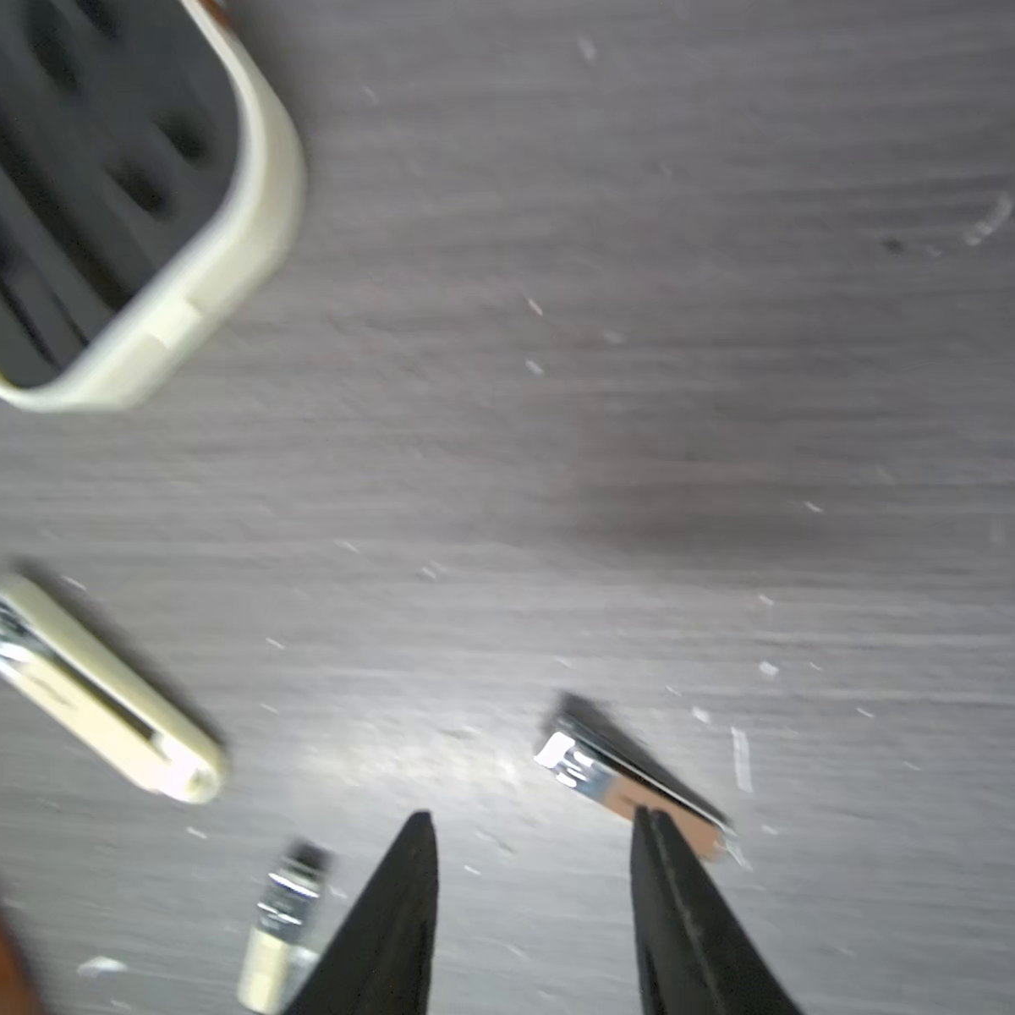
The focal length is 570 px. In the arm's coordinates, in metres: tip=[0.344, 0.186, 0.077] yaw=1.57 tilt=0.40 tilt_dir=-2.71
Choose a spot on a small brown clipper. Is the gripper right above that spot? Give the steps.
Small brown clipper: at (630, 779)
Spot straight below the gripper: (602, 681)
Gap right in the image ≈ 0.009 m
Gap up in the image ≈ -0.027 m
Image right, in the arm's axes = (cos(yaw), sin(yaw)) = (cos(1.57), sin(1.57)) = (0.001, 1.000)
Image up, in the arm's axes = (-sin(yaw), cos(yaw)) = (-1.000, 0.001)
Move = gap right * image right + gap up * image up = 0.009 * (0.001, 1.000) + (-0.027) * (-1.000, 0.001) = (0.027, 0.009) m
New position = tip + move = (0.344, 0.186) + (0.027, 0.009) = (0.371, 0.195) m
Length of the move = sqrt(0.027^2 + 0.009^2) = 0.028 m
Lined up (within 0.02 m)? 0.028 >= 0.02, so no
